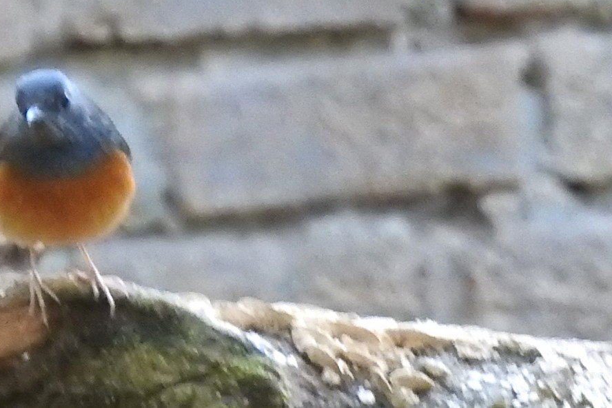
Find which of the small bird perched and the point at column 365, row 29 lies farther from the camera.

the point at column 365, row 29

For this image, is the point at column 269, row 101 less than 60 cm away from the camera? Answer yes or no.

no

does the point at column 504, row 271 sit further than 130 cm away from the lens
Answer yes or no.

no

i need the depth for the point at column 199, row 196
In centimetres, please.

approximately 89.2 cm

